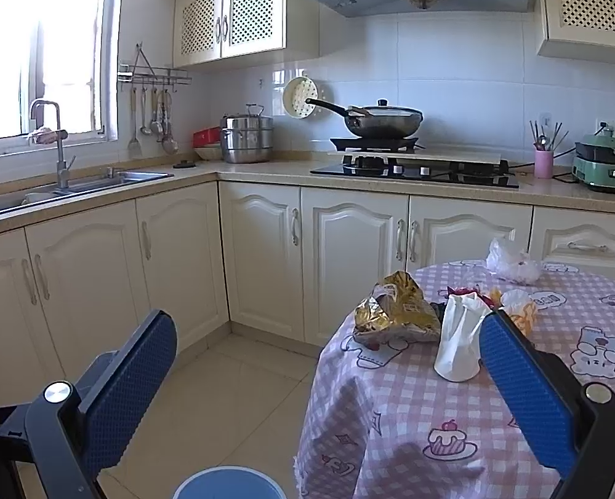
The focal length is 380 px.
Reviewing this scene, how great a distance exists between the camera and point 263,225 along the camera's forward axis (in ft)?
4.957

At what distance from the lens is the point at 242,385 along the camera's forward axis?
1.436 meters

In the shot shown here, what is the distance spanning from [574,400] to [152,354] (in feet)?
0.378

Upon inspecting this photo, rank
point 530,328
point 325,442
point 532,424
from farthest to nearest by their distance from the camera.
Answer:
point 325,442
point 530,328
point 532,424

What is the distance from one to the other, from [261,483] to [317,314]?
842 mm

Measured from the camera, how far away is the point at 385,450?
1.145 ft

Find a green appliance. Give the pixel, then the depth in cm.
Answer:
[609,166], 92.8 cm

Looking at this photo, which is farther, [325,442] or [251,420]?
[251,420]

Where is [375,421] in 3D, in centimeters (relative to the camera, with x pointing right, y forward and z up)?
(6.9, 37.1, -18.5)

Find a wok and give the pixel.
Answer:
(383, 120)

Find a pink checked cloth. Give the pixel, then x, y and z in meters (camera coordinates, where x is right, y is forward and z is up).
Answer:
(451, 422), at (0.136, 0.324, -0.172)

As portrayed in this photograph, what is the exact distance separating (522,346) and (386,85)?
1775mm

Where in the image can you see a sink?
(69, 190)

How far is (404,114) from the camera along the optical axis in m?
1.358

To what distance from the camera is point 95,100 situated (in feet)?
5.350

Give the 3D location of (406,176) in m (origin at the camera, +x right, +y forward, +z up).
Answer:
(0.342, 1.269, 0.249)

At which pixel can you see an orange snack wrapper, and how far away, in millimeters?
(520, 308), 433 millimeters

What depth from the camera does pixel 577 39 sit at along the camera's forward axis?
0.939 m

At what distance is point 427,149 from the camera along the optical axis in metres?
1.534

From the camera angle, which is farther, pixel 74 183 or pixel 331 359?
pixel 74 183

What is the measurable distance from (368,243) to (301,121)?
912 mm

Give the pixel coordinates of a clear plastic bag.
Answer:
(513, 261)

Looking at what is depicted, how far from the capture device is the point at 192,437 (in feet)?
3.740
